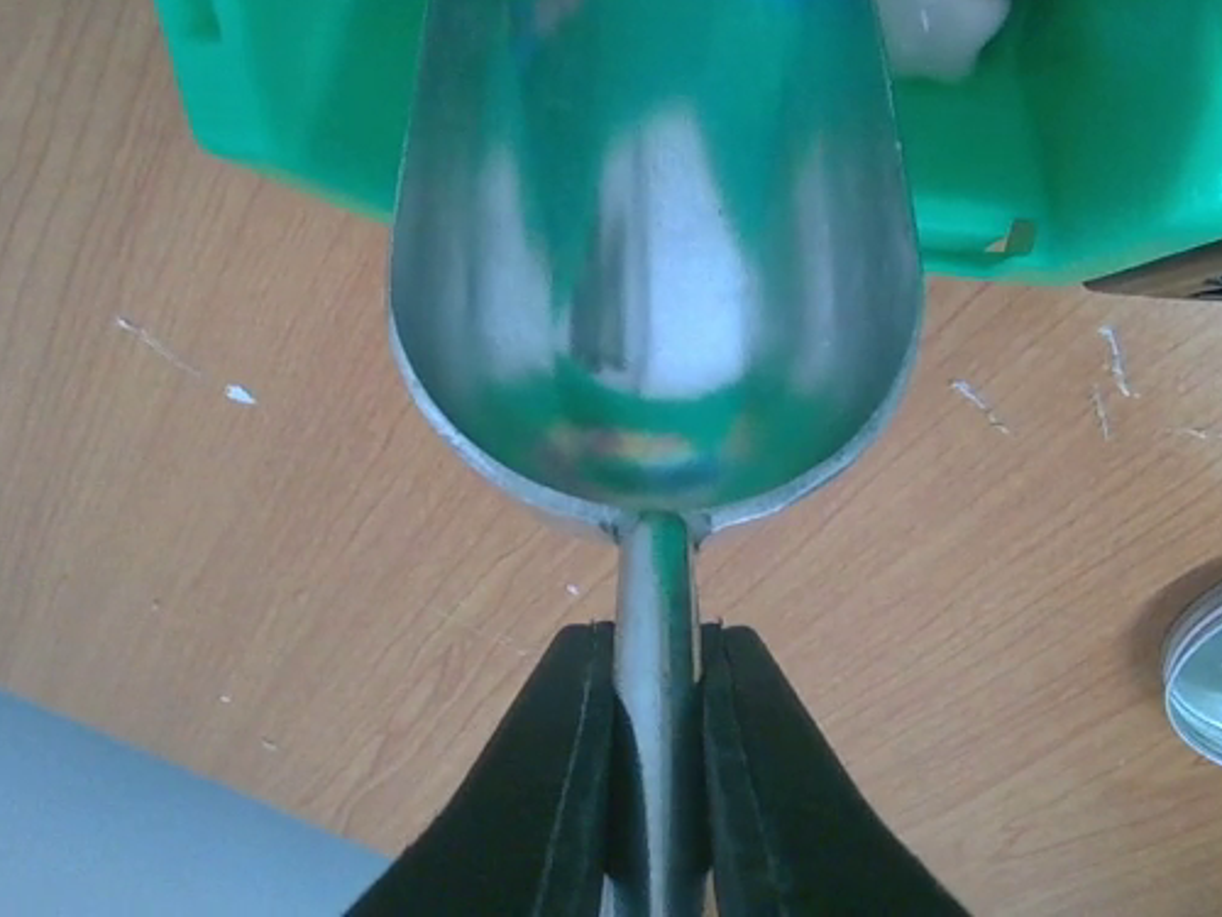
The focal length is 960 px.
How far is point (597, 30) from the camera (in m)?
0.109
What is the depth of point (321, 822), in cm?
40.1
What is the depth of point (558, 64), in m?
0.107
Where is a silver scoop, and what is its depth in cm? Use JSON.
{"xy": [658, 282], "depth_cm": 9.6}
